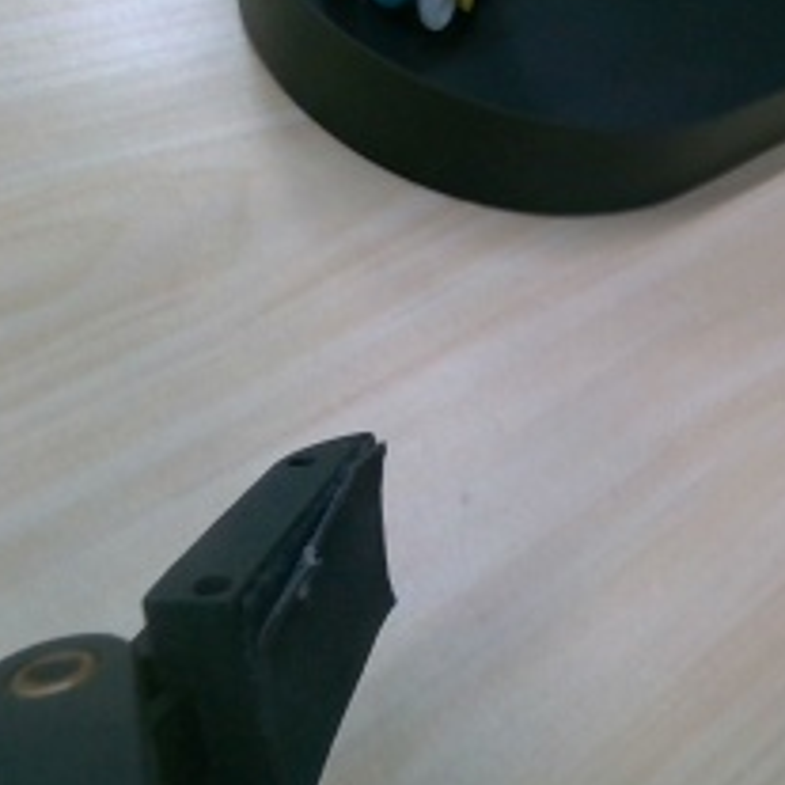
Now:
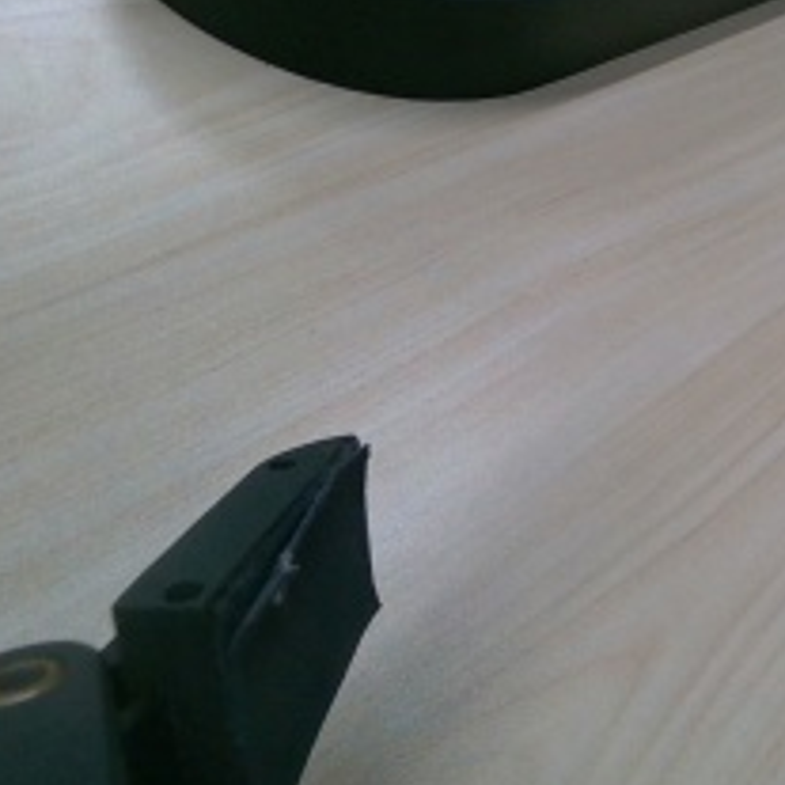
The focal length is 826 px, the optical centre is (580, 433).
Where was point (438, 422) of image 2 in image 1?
[590, 592]
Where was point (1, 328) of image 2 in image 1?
[172, 499]
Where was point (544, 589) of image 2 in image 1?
[698, 783]
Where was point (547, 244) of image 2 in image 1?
[697, 379]
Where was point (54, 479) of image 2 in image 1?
hidden
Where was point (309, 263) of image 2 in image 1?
[461, 413]
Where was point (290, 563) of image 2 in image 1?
on the gripper
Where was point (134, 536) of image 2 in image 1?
hidden
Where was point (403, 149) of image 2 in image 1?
[551, 276]
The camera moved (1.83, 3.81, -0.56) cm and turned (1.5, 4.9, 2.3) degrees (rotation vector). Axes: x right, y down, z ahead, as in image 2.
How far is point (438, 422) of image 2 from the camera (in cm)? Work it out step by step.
In image 1: (590, 592)
Lens distortion: small
With the camera's turn undone = (590, 592) rotated by (-1.5, -4.9, -2.3) degrees = (526, 616)
Parallax in y = 616 − 422 = 194 px
Pixels from centre = 616 − 433 = 183 px
Depth = (focal length × move down − pixels from centre × move ahead) ÷ parallax = (826 × 3.81 − 183 × (-0.56)) ÷ 194 = (3147.06 − (-102.48)) ÷ 194 = 3249.54 ÷ 194 = 16.8 cm
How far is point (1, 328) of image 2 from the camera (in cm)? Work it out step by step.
In image 1: (172, 499)
Lens distortion: small
With the camera's turn undone = (172, 499) rotated by (-1.5, -4.9, -2.3) degrees = (82, 543)
Parallax in y = 543 − 328 = 215 px
Pixels from centre = 543 − 433 = 110 px
Depth = (focal length × move down − pixels from centre × move ahead) ÷ parallax = (826 × 3.81 − 110 × (-0.56)) ÷ 215 = (3147.06 − (-61.6)) ÷ 215 = 3208.66 ÷ 215 = 14.9 cm
